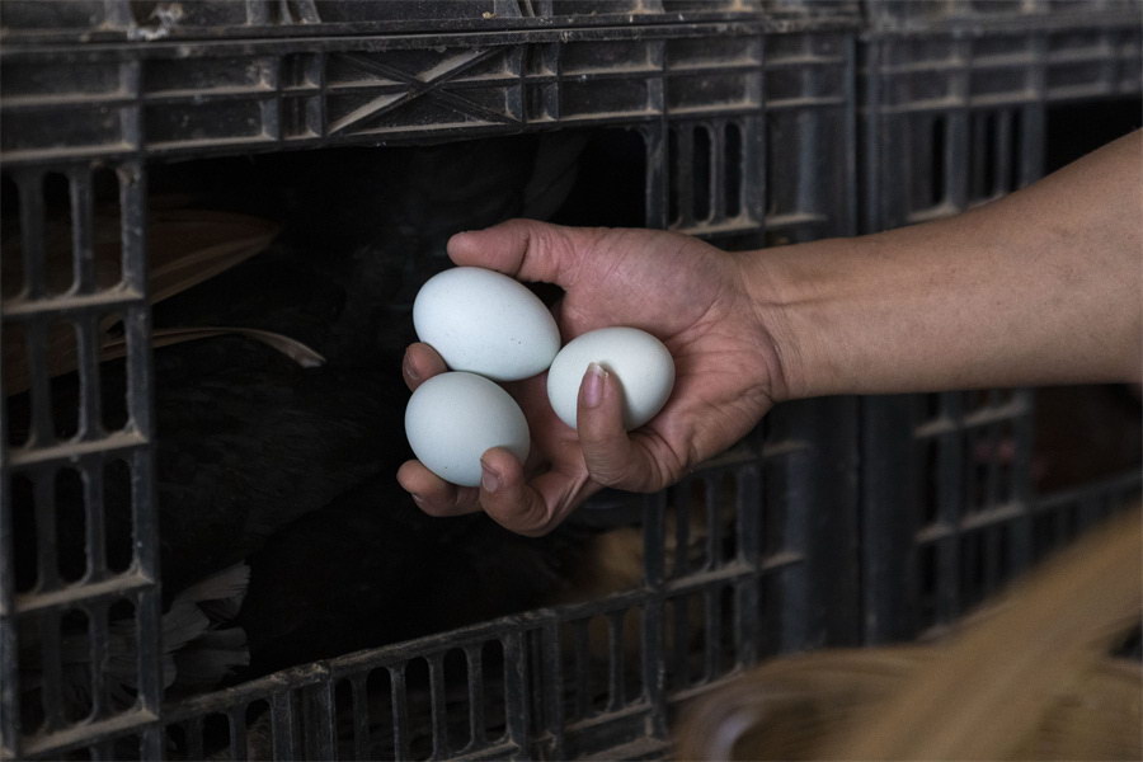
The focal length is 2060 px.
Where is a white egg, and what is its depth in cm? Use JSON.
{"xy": [485, 324], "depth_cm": 76.1}
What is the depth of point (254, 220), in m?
0.804
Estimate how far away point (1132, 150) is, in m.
0.805
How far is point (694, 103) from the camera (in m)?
0.800
